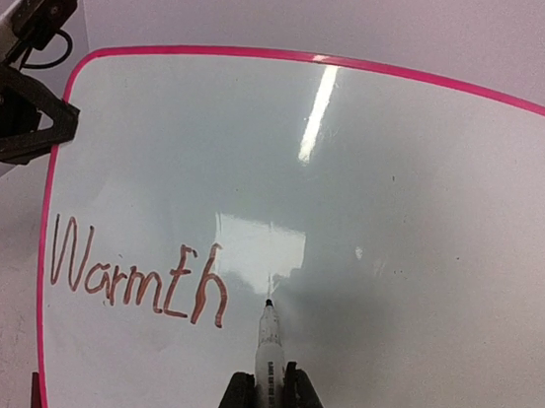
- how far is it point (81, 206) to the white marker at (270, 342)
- ~0.148 metres
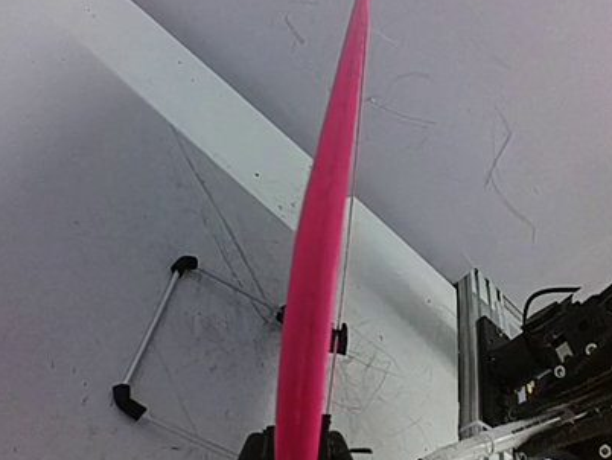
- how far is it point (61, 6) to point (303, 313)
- ~0.633 metres
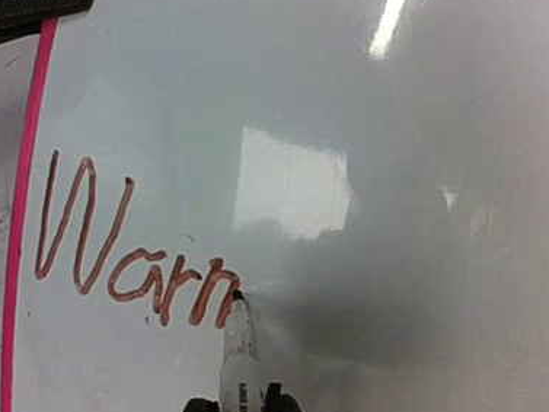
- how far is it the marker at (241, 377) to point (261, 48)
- ~0.091 metres
